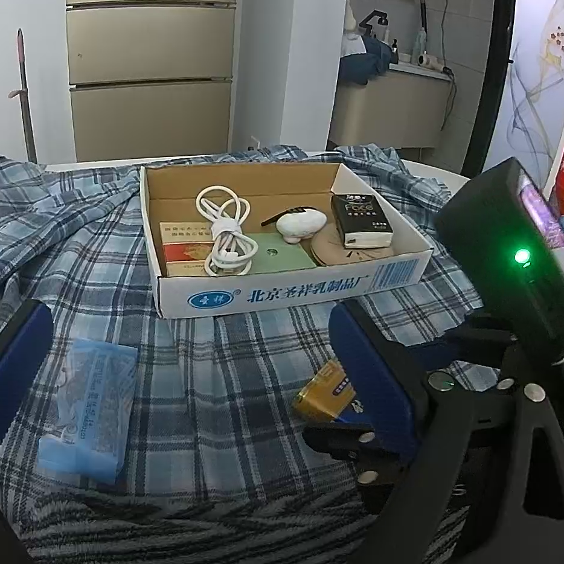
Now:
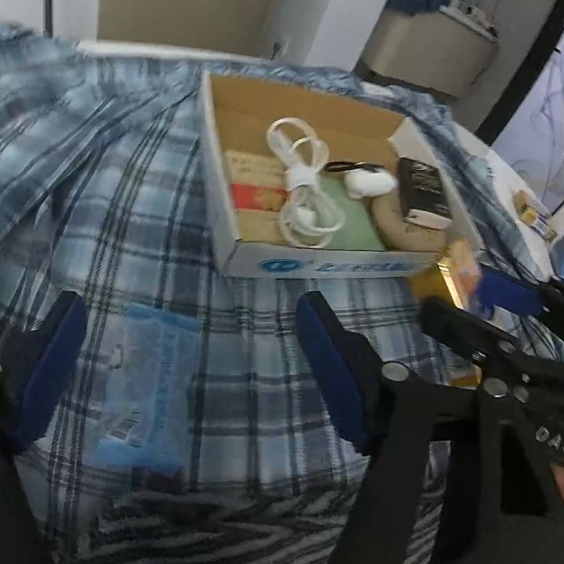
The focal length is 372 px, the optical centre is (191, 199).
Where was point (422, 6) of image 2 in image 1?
[371, 71]
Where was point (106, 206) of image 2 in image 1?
[64, 279]
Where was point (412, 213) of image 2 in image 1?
[350, 237]
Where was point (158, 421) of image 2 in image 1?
[89, 419]
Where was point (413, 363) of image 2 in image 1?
hidden
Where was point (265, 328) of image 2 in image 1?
[204, 355]
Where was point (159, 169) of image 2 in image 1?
[111, 250]
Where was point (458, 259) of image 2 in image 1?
moved
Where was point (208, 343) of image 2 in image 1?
[151, 373]
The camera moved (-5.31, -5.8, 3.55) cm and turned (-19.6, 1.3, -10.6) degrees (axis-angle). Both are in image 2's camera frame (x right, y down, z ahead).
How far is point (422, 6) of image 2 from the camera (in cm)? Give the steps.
Match in image 1: (371, 71)
Lens distortion: too large to triangulate
Depth ≈ 107.6 cm
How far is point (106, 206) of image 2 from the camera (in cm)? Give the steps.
Match in image 1: (64, 279)
Lens distortion: too large to triangulate
Depth ≈ 24.7 cm
